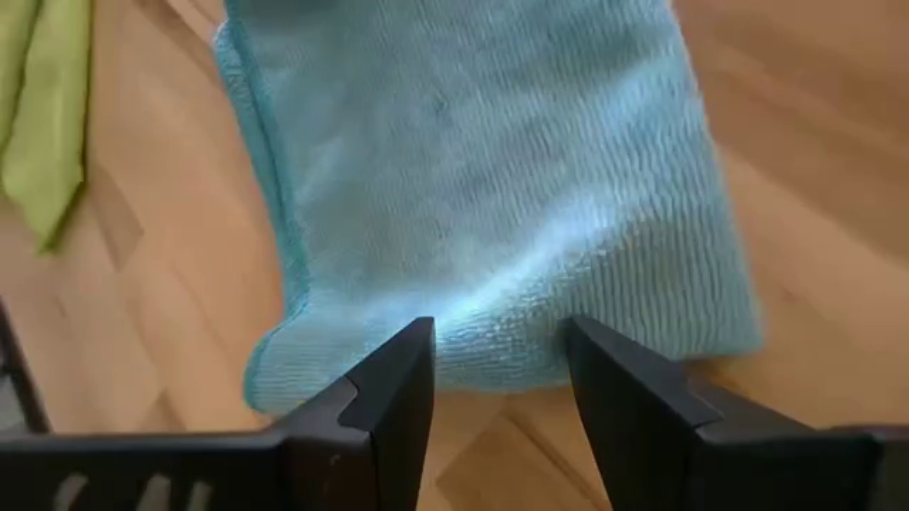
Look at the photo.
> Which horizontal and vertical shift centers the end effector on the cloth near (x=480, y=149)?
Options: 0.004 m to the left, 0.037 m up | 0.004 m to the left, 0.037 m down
0.004 m to the left, 0.037 m up
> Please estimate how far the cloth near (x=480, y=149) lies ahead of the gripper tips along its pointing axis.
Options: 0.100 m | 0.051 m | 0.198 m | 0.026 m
0.051 m
